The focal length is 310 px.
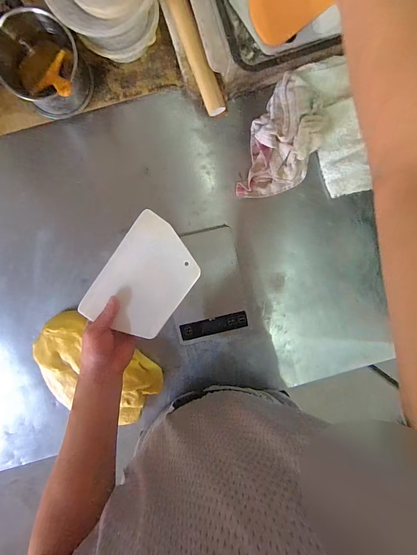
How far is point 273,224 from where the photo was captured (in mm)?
652

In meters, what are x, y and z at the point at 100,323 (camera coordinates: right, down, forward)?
(-0.164, 0.069, 0.461)

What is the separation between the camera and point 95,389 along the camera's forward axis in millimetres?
451

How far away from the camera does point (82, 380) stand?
45.2cm

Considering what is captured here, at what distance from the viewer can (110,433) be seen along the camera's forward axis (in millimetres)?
458

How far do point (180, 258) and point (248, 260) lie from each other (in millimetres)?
224

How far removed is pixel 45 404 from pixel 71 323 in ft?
0.747

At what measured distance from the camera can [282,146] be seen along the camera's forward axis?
588 mm

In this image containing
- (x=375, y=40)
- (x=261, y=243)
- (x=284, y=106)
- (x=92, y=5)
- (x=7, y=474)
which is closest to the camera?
(x=375, y=40)

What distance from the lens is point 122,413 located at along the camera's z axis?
65.2 centimetres

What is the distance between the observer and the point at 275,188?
2.040 feet

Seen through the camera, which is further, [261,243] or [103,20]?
[261,243]

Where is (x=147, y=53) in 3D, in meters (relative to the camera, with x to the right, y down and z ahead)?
(-0.118, -0.434, 0.590)

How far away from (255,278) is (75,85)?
0.512 metres

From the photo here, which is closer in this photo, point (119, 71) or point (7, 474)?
point (119, 71)

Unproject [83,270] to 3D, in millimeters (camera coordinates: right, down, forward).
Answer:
(-269, -15, 661)

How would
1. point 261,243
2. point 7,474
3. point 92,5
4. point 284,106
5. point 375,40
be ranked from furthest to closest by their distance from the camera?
1. point 7,474
2. point 261,243
3. point 284,106
4. point 92,5
5. point 375,40

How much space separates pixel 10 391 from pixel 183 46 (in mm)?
784

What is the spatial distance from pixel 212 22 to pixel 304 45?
5.37 inches

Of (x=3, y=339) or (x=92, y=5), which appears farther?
(x=3, y=339)

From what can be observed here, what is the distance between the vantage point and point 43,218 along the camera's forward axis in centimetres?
64.7

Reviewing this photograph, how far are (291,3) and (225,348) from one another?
23.91 inches

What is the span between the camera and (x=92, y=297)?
0.474 m
